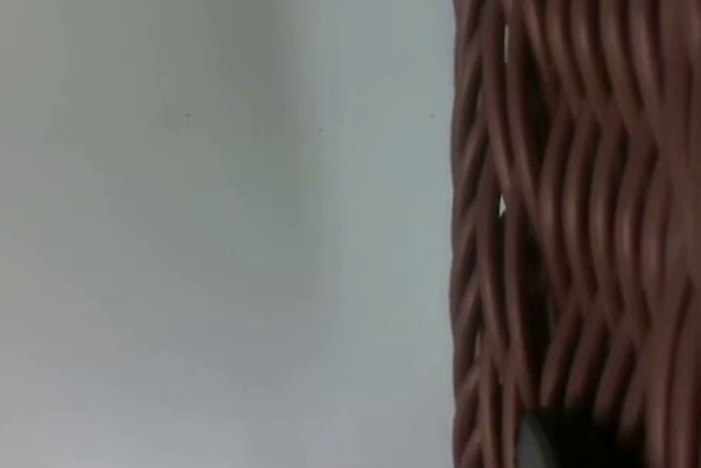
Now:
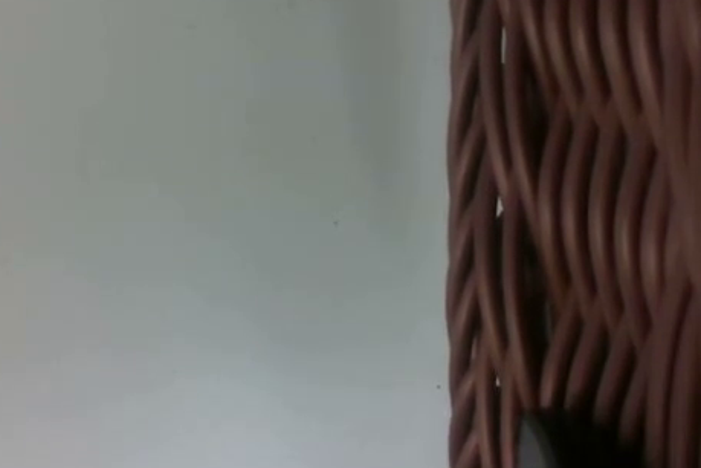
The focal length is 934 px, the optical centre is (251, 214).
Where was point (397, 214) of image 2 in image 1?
[270, 318]
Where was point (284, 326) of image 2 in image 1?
[157, 429]
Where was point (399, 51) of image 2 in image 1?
[271, 163]
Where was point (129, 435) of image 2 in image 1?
out of view
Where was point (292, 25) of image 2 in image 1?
[169, 137]
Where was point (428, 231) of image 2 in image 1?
[299, 335]
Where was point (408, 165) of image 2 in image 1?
[280, 271]
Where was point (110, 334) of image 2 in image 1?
out of view
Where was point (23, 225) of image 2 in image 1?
out of view
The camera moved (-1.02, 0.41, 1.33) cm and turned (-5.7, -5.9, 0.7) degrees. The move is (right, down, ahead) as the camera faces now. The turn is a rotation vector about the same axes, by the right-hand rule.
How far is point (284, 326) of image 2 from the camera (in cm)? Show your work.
Same point in image 1: (157, 429)
Lens distortion: small
Without the rotation = (157, 429) rotated by (5.7, 5.9, -0.7) degrees = (256, 333)
Disparity in x = 256 − 284 = -28 px
Pixels from centre = 256 − 251 = 5 px
Depth = (focal length × move right − pixels from centre × move ahead) ÷ disparity = (934 × (-1.02) − 5 × 1.33) ÷ (-28) = (-952.68 − 6.65) ÷ (-28) = -959.33 ÷ (-28) = 34.3 cm
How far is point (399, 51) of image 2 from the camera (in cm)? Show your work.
Same point in image 1: (271, 163)
Lens distortion: small
Without the rotation = (271, 163) rotated by (5.7, 5.9, -0.7) degrees = (367, 67)
Disparity in x = 367 − 399 = -32 px
Pixels from centre = 367 − 251 = 116 px
Depth = (focal length × move right − pixels from centre × move ahead) ÷ disparity = (934 × (-1.02) − 116 × 1.33) ÷ (-32) = (-952.68 − 154.28) ÷ (-32) = -1106.96 ÷ (-32) = 34.6 cm
